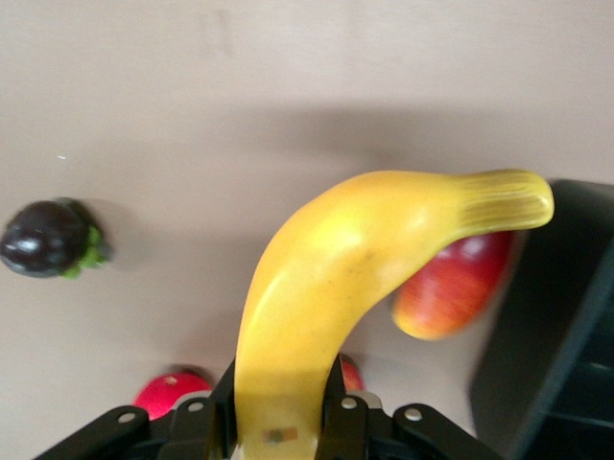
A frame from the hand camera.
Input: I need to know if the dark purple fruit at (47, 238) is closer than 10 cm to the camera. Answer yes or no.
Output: no
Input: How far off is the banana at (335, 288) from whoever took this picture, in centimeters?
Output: It's roughly 10.5 cm from the lens.
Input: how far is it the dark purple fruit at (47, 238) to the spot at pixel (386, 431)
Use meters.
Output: 0.285 m or so.
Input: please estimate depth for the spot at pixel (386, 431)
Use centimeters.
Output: 10.9 cm.
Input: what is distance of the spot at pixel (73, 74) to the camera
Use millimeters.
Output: The spot at pixel (73, 74) sits about 273 mm away.
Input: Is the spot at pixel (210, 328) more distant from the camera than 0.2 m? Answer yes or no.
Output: yes
